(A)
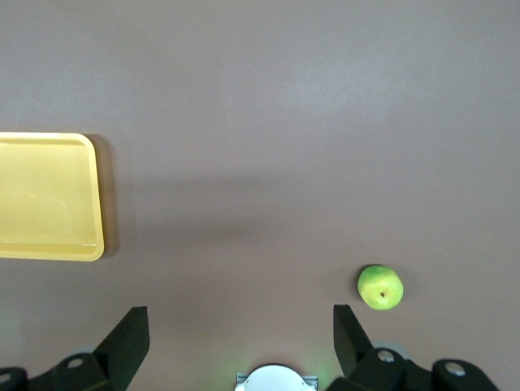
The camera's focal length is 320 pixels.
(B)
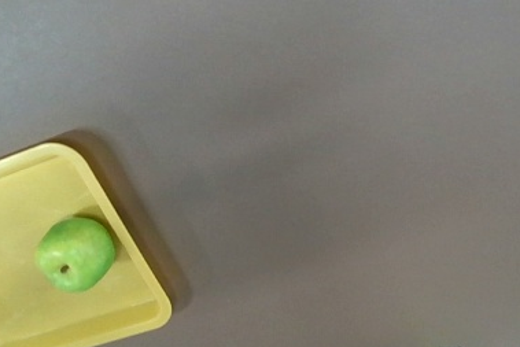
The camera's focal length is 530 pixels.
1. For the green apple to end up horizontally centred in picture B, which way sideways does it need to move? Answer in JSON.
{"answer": "right"}
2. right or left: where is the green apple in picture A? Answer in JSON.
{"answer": "right"}
